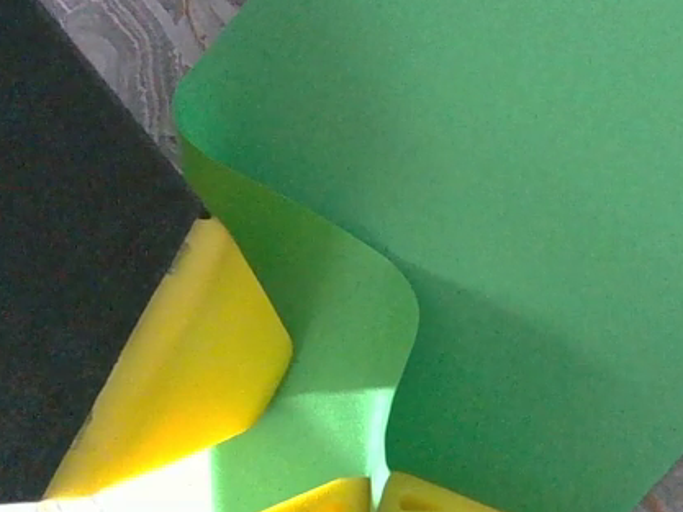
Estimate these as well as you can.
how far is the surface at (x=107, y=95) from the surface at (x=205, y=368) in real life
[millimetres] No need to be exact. 34
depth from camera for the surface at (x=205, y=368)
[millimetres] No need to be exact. 80
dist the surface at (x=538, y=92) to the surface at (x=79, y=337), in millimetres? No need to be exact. 71
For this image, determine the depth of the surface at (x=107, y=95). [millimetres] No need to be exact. 65
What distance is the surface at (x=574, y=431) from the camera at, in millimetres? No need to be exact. 86
